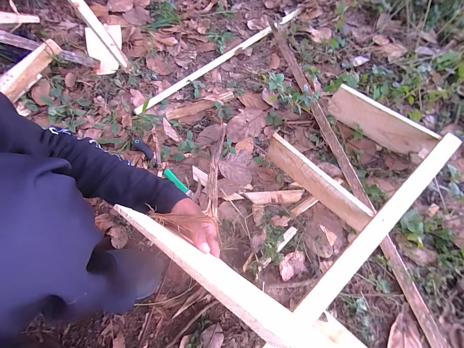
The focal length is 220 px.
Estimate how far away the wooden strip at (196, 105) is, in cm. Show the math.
Edges: (166, 118), (232, 93)
True size ~ 23.4 cm
Size in pixels = sqrt((232 - 166)**2 + (118 - 93)**2) = 71 px
Depth = focal length * true size / size in pixels = 220 * 23.4 / 71 = 72.5 cm
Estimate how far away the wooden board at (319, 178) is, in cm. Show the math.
Edges: (269, 143), (367, 224)
True size ~ 31.5 cm
Size in pixels = sqrt((367 - 269)**2 + (224 - 143)**2) = 127 px
Depth = focal length * true size / size in pixels = 220 * 31.5 / 127 = 54.6 cm
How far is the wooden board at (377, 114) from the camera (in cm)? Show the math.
Edges: (331, 96), (431, 150)
True size ~ 32.7 cm
Size in pixels = sqrt((431 - 331)**2 + (150 - 96)**2) = 114 px
Depth = focal length * true size / size in pixels = 220 * 32.7 / 114 = 63.1 cm
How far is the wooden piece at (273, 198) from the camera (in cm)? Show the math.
Edges: (245, 196), (303, 193)
True size ~ 15.8 cm
Size in pixels = sqrt((303 - 245)**2 + (196 - 193)**2) = 58 px
Depth = focal length * true size / size in pixels = 220 * 15.8 / 58 = 59.9 cm
